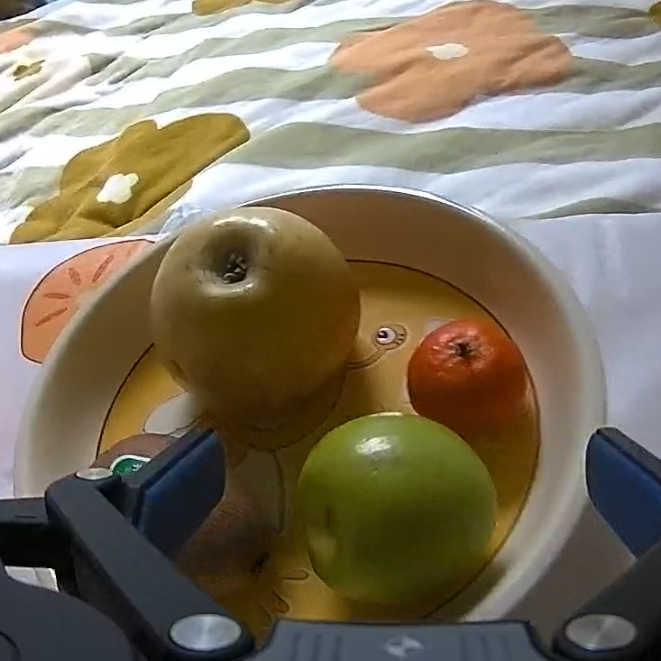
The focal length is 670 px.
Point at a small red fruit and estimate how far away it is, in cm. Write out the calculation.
Position in the image: (469, 380)
Edge pixels: (408, 378), (527, 378)
Span in the image = 527 − 408 = 119 px
Physical span ≈ 3.8 cm
Depth = focal length × physical span ÷ span in the image = 670 × 3.8 ÷ 119 = 21.4 cm
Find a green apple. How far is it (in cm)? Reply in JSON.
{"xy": [399, 499], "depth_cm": 15.9}
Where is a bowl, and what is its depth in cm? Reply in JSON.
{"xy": [534, 556], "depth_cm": 16.0}
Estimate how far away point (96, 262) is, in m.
0.324
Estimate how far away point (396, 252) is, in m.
0.273
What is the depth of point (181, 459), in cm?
11.2
